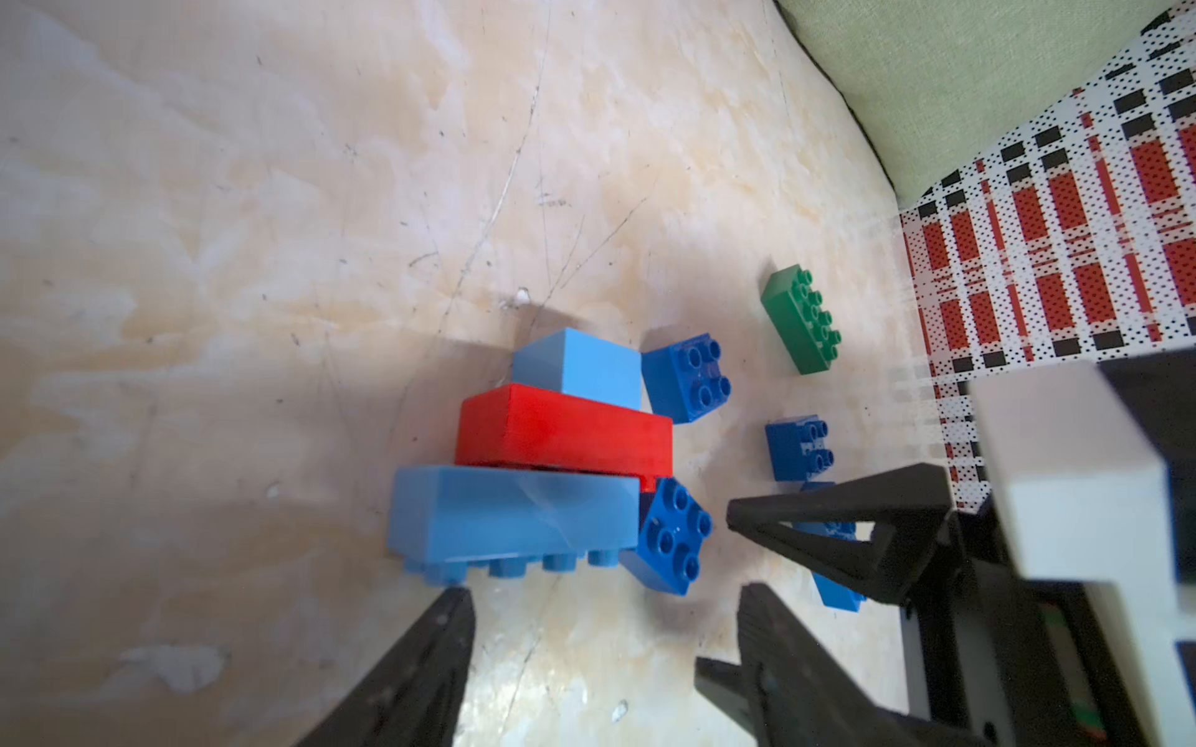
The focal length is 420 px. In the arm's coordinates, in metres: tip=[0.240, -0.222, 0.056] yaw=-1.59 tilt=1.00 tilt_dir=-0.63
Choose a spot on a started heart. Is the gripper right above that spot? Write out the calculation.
Started heart: at (555, 447)
Going straight down, the gripper lands at: (500, 580)
Error right in the picture ≈ -0.005 m, ignoring height (the point only appears right of the landing spot because of the viewpoint)
Error up in the picture ≈ 0.035 m
Picture right, in the arm's axes = (cos(yaw), sin(yaw)) = (cos(-1.59), sin(-1.59)) = (-0.019, -1.000)
Picture up, in the arm's axes = (-sin(yaw), cos(yaw)) = (1.000, -0.019)
Move = error right × picture right + error up × picture up = -0.005 × (-0.019, -1.000) + 0.035 × (1.000, -0.019) = (0.035, 0.004) m
New position = tip + move = (0.240, -0.222) + (0.035, 0.004) = (0.275, -0.218) m
Distance to move = √(0.035² + 0.004²) = 0.035 m
Lined up (within 0.02 m)? 0.035 ≥ 0.02, so no
